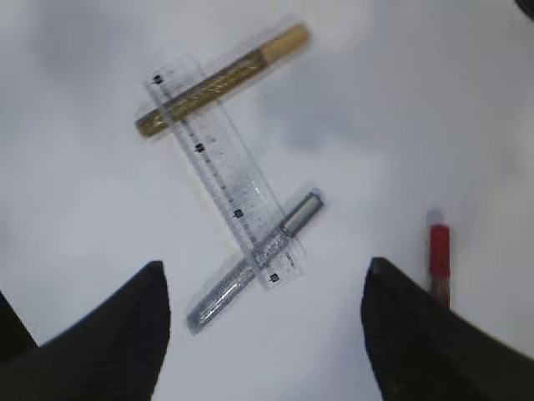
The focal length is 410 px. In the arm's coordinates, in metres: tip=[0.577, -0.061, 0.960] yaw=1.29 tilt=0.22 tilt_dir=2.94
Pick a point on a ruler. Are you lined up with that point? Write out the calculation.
Ruler: at (227, 170)
Going straight down, the gripper lands at: (264, 171)
Offset right in the image ≈ -0.026 m
Offset up in the image ≈ 0.000 m
Image right, in the arm's axes = (cos(yaw), sin(yaw)) = (cos(1.29), sin(1.29)) = (0.277, 0.961)
Image up, in the arm's axes = (-sin(yaw), cos(yaw)) = (-0.961, 0.277)
Move = offset right × image right + offset up × image up = -0.026 × (0.277, 0.961) + 0.000 × (-0.961, 0.277) = (-0.007, -0.025) m
Target = tip + move = (0.577, -0.061) + (-0.007, -0.025) = (0.570, -0.086) m
Length of the move = √((-0.007)² + (-0.025)²) = 0.026 m
Lined up (within 0.02 m)? 0.026 ≥ 0.02, so no
